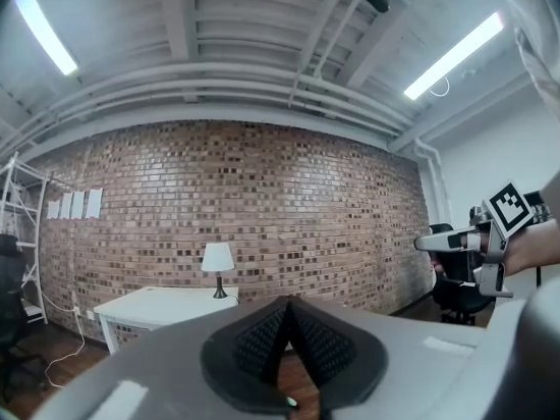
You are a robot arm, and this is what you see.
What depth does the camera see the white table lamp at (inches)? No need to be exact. Looks like 35 inches.
